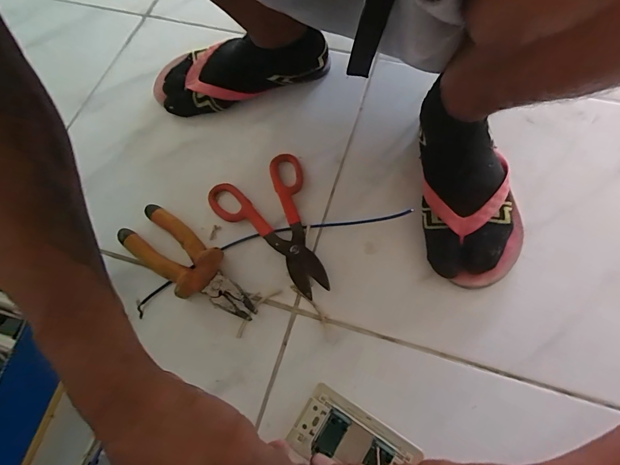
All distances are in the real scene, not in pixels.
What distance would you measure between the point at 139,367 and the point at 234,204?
0.923 feet

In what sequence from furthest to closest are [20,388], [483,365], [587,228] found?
[587,228]
[483,365]
[20,388]

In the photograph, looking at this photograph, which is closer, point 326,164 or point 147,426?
point 147,426

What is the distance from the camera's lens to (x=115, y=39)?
574 millimetres

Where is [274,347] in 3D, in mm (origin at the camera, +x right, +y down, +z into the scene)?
(-38, 126, 392)

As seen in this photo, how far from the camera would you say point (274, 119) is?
1.659 feet

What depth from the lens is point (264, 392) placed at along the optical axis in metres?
0.37

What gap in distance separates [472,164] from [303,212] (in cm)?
20.6

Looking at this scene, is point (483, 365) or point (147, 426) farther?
point (483, 365)

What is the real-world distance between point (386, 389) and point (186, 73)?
0.48m

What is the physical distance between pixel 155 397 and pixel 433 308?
11.93 inches

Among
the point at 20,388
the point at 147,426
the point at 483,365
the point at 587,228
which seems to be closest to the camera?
the point at 147,426

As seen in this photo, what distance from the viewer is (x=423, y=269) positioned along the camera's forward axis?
1.353ft

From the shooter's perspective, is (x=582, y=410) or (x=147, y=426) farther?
(x=582, y=410)

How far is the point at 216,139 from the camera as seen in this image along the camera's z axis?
1.606 ft

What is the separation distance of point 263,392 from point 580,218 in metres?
0.41

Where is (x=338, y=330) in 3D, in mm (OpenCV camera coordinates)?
(31, 108, 393)

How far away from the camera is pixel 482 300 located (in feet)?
1.30

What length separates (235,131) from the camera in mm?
494

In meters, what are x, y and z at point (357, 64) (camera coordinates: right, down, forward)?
(0.050, -0.176, 0.376)

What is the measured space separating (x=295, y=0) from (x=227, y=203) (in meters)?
0.23

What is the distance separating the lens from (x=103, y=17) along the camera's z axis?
58.5cm

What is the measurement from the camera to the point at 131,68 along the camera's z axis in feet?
1.92
